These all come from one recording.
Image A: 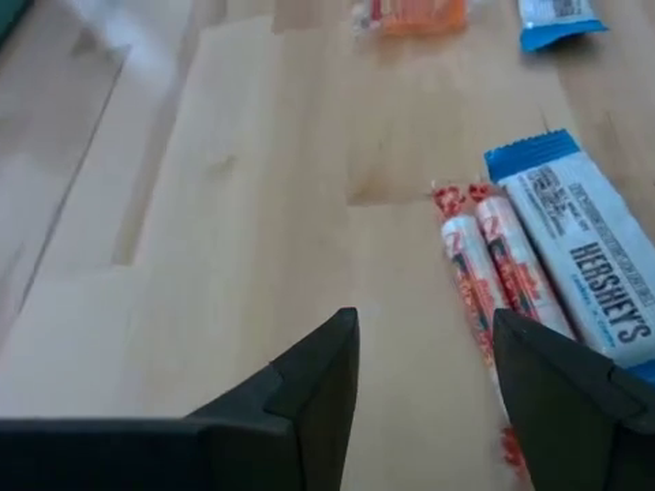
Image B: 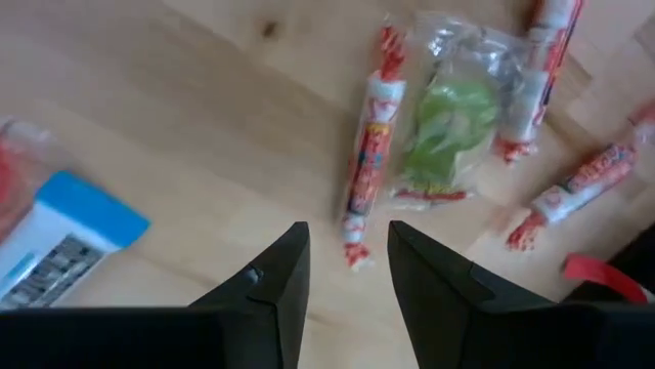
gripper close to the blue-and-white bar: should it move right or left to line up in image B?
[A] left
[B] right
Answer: A
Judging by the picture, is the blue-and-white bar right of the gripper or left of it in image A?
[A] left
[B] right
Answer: B
